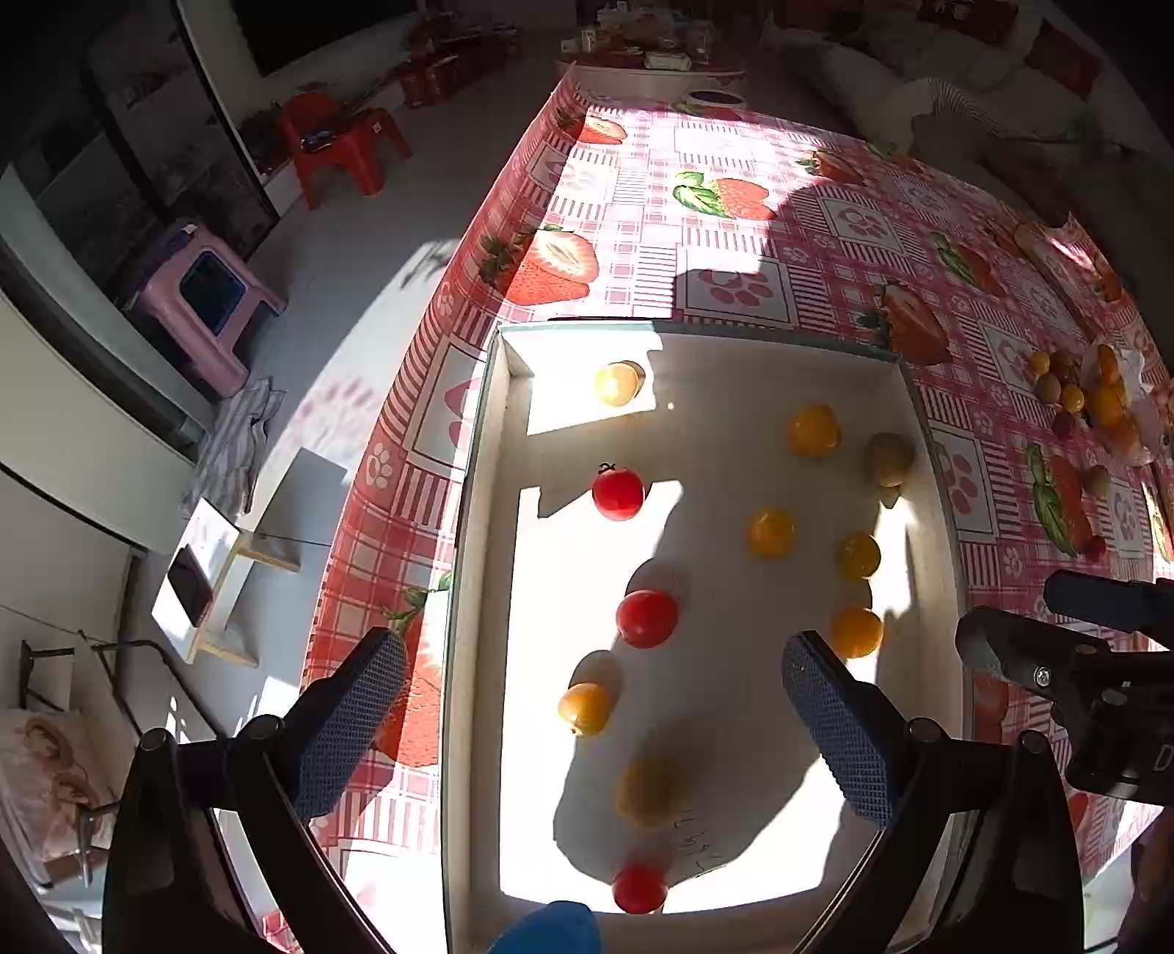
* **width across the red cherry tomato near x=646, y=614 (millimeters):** 24
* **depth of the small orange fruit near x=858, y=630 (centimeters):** 15.6
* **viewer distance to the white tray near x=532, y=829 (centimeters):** 14.7
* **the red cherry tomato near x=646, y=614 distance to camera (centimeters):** 16.2
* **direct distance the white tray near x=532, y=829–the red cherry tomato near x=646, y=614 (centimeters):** 10.2
